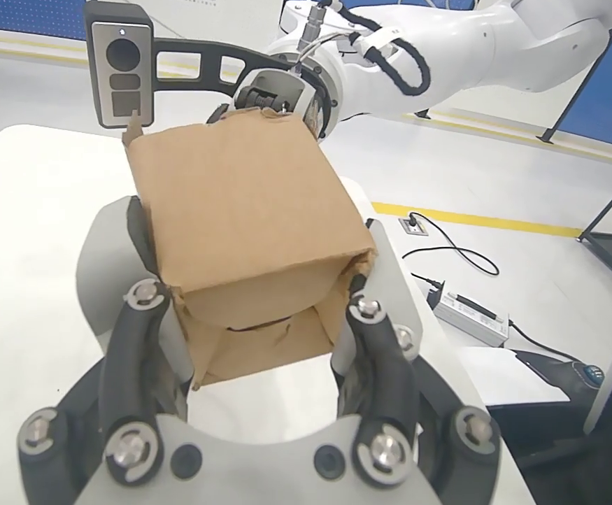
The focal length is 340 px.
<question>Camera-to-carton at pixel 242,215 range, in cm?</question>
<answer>around 10.2 cm</answer>
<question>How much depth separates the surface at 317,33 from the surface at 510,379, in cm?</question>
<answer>around 49.5 cm</answer>
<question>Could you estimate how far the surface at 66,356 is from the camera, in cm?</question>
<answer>around 24.9 cm</answer>
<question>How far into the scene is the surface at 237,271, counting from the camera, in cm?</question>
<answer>around 9.3 cm</answer>
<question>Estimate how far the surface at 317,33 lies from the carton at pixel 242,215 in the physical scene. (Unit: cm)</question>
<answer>around 17.4 cm</answer>
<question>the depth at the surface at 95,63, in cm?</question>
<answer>around 16.2 cm</answer>
